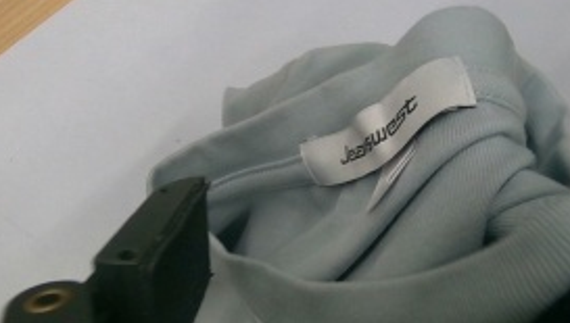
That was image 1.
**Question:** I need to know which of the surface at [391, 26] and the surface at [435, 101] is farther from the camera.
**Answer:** The surface at [391, 26].

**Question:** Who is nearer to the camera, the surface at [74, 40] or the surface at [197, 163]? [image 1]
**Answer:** The surface at [197, 163].

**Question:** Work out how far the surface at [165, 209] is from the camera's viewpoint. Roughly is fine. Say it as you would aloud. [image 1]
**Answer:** Eighty-five millimetres.

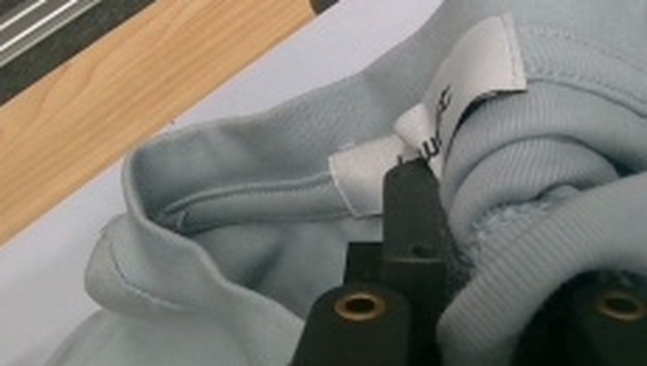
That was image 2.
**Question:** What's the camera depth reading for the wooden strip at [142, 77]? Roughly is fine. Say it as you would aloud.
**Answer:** Four hundred twenty-six millimetres.

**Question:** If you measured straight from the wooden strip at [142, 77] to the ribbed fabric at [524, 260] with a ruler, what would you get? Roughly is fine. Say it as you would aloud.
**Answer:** Three hundred eighty-eight millimetres.

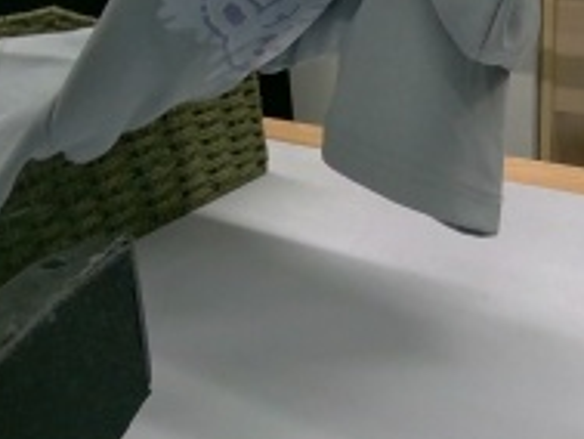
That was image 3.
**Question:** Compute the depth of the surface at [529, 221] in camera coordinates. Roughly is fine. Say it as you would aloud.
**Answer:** Four hundred seventeen millimetres.

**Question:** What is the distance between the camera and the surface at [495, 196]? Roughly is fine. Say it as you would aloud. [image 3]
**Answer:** Two hundred eighty-eight millimetres.

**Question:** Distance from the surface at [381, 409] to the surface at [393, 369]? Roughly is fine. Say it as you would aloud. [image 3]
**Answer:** Twenty-seven millimetres.

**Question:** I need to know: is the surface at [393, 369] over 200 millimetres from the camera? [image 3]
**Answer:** Yep.

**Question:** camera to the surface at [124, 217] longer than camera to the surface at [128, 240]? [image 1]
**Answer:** Yep.

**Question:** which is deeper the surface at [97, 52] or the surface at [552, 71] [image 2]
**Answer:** The surface at [97, 52].

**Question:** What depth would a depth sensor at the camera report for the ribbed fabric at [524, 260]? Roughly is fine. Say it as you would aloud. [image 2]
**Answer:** Seventy-five millimetres.

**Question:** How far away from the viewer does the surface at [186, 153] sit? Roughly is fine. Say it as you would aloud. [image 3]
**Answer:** Four hundred eighty-nine millimetres.

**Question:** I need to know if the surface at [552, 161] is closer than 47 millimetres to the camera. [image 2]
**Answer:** Nope.

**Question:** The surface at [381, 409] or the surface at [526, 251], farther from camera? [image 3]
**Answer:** The surface at [526, 251].

